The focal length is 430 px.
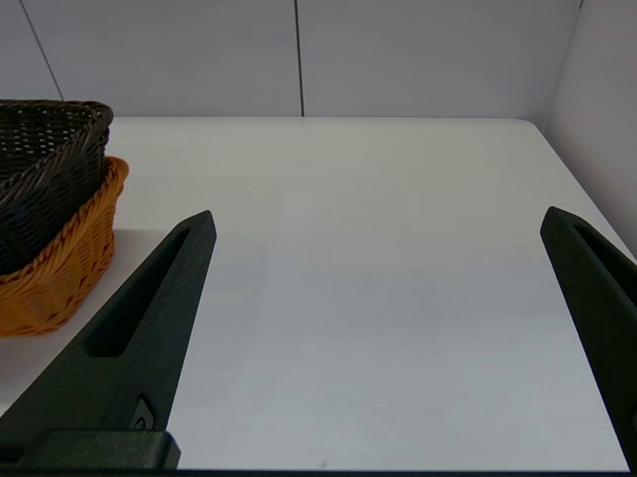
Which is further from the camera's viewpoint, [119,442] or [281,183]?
[281,183]

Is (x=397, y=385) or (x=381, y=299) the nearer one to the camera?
(x=397, y=385)

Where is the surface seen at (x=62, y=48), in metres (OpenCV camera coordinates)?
(-0.386, -0.287, 0.663)

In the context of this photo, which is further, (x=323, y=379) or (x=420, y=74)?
(x=420, y=74)

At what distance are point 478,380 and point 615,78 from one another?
428mm

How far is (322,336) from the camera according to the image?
34.0 cm

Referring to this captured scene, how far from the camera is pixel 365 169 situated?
1.800 ft

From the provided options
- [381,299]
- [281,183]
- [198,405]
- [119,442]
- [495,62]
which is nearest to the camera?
[119,442]

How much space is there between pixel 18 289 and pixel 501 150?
0.561m

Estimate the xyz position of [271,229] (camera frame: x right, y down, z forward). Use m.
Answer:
(-0.048, -0.009, 0.455)

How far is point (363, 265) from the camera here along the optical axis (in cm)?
40.3

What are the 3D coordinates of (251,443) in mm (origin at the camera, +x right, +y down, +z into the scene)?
(-42, 131, 274)

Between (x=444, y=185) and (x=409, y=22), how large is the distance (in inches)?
10.09

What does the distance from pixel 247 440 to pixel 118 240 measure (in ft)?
0.888

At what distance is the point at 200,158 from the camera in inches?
23.13

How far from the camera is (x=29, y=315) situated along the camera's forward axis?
32.8 cm

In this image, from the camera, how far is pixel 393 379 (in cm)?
30.5

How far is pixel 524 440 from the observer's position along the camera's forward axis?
263 millimetres

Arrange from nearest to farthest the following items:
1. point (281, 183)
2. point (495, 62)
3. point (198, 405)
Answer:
point (198, 405), point (281, 183), point (495, 62)

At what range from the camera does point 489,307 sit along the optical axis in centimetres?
35.3

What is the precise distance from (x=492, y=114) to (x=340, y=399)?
0.554 meters

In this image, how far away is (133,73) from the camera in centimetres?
67.9

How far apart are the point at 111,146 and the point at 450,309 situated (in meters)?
0.524
